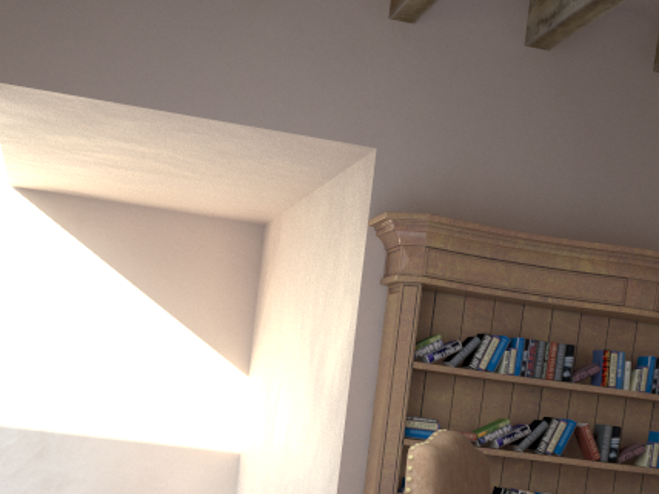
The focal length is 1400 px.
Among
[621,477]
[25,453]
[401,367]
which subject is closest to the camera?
[401,367]

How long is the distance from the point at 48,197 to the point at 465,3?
3.34 m

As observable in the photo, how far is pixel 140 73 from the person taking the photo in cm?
540

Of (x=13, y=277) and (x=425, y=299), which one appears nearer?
(x=425, y=299)

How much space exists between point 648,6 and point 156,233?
351 centimetres

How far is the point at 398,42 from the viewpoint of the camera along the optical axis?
5587 millimetres

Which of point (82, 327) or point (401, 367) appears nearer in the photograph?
point (401, 367)

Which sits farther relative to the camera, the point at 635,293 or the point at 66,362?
the point at 66,362

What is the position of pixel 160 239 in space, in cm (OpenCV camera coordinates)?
(-95, -2, 828)

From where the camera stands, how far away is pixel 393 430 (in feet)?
17.0

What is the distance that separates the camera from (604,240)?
5.69 meters

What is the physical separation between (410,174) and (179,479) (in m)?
3.30

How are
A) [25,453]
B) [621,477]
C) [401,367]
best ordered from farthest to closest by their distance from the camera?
[25,453], [621,477], [401,367]

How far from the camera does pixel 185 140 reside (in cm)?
595

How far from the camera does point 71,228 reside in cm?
819

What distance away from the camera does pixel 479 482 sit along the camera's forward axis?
442cm

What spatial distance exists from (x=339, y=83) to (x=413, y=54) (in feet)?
1.01

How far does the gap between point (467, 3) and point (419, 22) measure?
0.66ft

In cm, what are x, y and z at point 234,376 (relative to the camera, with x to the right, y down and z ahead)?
(-56, 75, 829)

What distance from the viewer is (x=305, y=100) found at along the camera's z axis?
18.0 ft

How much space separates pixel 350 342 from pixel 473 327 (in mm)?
483

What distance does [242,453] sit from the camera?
817 centimetres

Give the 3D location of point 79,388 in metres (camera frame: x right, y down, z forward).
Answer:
(-1.43, 0.80, 8.12)
